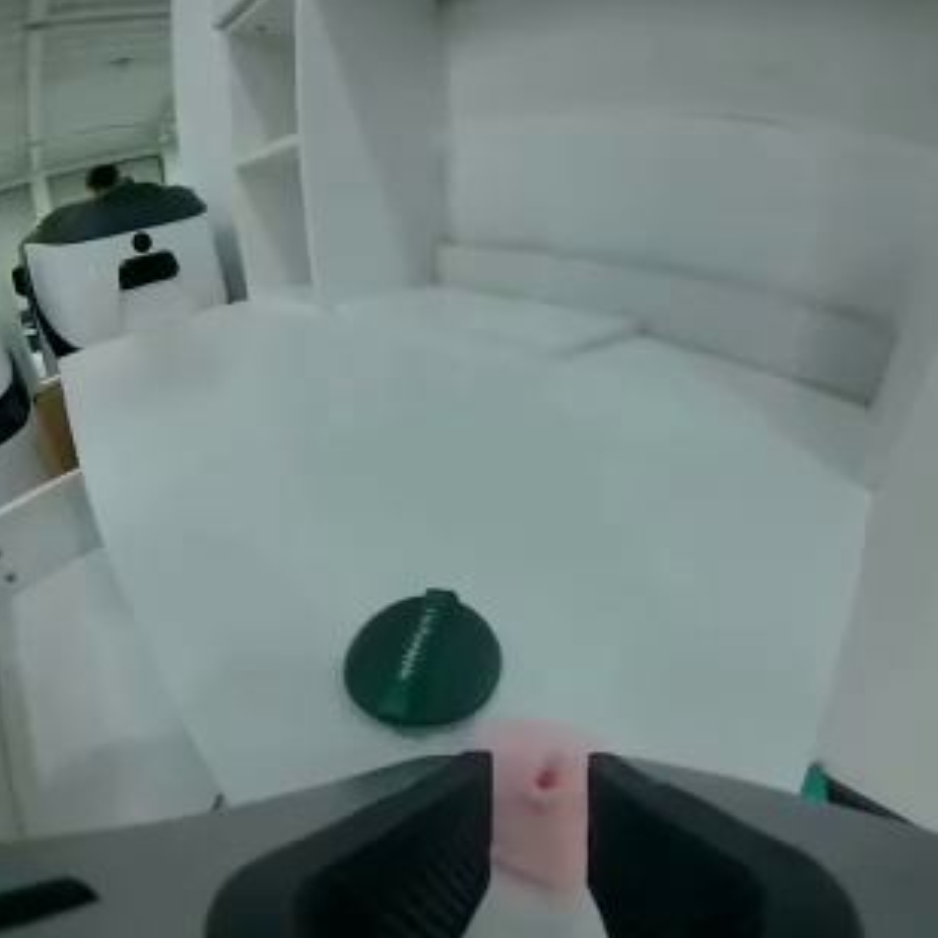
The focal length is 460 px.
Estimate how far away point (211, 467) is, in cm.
26.3
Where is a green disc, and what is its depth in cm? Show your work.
Position in the image: (421, 656)
Endpoints: (371, 718), (477, 613)
Apparent size = sqrt((477 - 371)^2 + (718 - 613)^2) = 149 px
Actual size ≈ 5.2 cm
Depth = focal length * actual size / apparent size = 460 * 5.2 / 149 = 16.1 cm
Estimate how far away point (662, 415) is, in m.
0.356
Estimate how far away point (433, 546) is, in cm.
21.5
